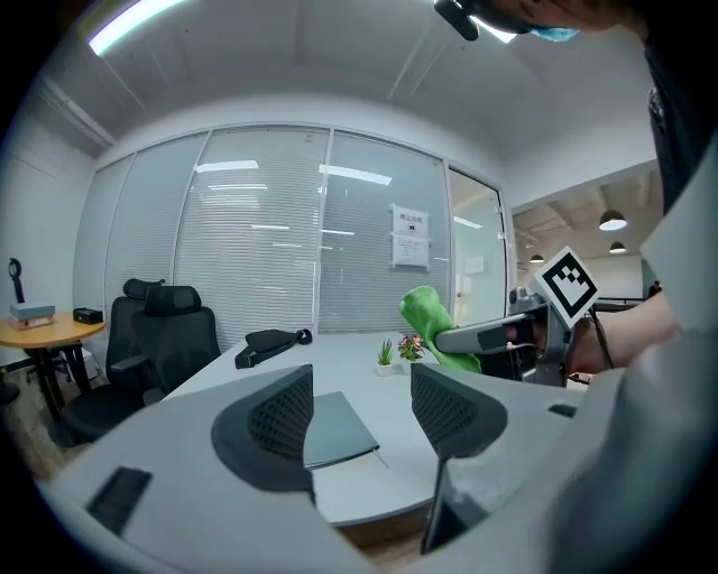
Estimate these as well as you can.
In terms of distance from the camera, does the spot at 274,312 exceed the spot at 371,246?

no

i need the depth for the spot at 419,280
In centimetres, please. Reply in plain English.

Looking through the camera, the spot at 419,280 is about 128.1 centimeters away.

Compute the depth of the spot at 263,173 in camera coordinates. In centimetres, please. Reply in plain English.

The spot at 263,173 appears at a camera distance of 99.2 centimeters.

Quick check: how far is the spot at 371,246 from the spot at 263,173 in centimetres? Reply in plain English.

The distance separating the spot at 371,246 and the spot at 263,173 is roughly 96.7 centimeters.

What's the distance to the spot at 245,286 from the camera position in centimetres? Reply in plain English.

The scene depth at the spot at 245,286 is 97.4 centimeters.

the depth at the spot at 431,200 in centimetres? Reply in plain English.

Relative to the camera, the spot at 431,200 sits at a depth of 131.9 centimeters.

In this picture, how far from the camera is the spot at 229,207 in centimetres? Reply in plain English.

In this image, the depth of the spot at 229,207 is roughly 93.9 centimeters.

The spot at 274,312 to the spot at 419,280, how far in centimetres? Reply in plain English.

Measured in 3D, the distance from the spot at 274,312 to the spot at 419,280 is 106.9 centimeters.

